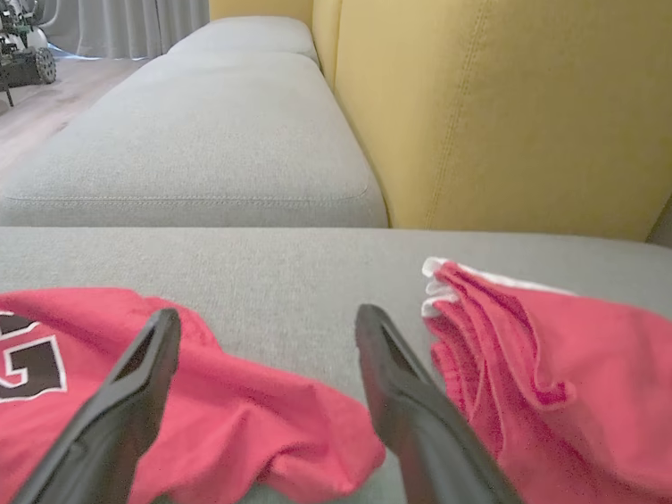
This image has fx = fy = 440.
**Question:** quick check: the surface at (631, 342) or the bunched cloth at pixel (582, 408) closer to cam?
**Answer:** The bunched cloth at pixel (582, 408) is closest.

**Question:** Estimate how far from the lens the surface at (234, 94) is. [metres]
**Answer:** Looks like 0.852 meters.

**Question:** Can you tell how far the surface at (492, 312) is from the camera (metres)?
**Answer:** 0.223 meters or so.

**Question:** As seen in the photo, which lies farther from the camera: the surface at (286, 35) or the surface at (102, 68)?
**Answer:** The surface at (102, 68) lies farther out.

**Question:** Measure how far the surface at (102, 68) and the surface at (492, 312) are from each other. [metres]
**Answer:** Close to 3.248 meters.

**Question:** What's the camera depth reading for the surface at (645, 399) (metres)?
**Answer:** It's roughly 0.229 meters from the lens.

